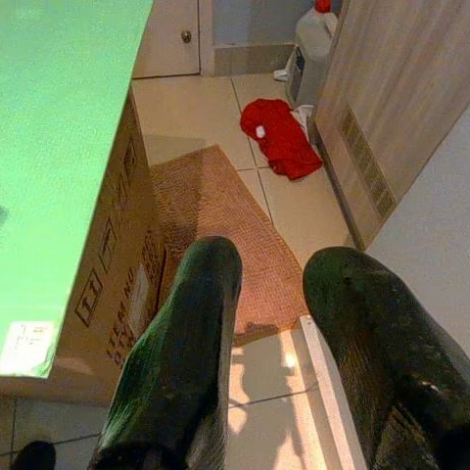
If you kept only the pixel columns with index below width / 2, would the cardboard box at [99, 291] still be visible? yes
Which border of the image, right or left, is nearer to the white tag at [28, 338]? left
